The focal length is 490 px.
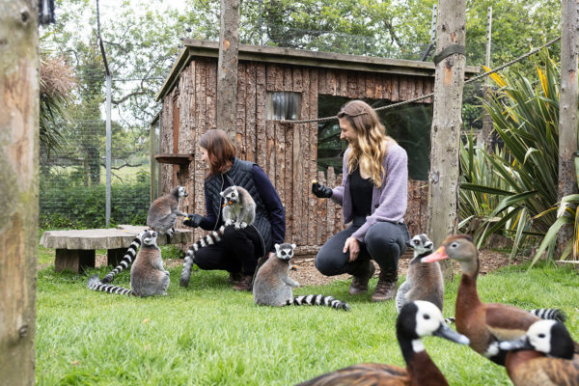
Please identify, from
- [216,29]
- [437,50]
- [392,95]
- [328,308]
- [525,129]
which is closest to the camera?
[328,308]

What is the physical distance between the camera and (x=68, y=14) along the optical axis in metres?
24.1

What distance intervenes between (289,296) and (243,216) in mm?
1184

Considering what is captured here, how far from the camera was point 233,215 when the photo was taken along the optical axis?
18.1 ft

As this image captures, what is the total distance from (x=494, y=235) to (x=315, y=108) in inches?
147

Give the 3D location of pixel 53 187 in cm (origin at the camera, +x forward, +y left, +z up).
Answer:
(1195, 578, 13)

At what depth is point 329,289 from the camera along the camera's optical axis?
5.40 meters

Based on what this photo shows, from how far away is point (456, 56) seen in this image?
4.83 m

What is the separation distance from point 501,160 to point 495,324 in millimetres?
5203

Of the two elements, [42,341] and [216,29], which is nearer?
[42,341]

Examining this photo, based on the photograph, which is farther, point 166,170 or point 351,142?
point 166,170

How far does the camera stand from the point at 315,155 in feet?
27.3

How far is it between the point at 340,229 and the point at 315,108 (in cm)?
213

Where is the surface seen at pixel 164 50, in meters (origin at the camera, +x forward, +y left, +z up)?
(25.05, 6.42, 7.31)

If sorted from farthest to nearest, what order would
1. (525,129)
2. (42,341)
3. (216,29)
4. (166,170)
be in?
1. (216,29)
2. (166,170)
3. (525,129)
4. (42,341)

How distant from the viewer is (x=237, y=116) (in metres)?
7.75

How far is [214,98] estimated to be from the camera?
7.65m

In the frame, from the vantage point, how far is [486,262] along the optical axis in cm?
710

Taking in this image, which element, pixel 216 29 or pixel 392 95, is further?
pixel 216 29

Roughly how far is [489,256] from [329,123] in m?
3.47

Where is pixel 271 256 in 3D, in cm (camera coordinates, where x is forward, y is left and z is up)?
(484, 18, -63)

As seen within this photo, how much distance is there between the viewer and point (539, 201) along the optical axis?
20.6 feet

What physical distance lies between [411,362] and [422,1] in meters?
27.2
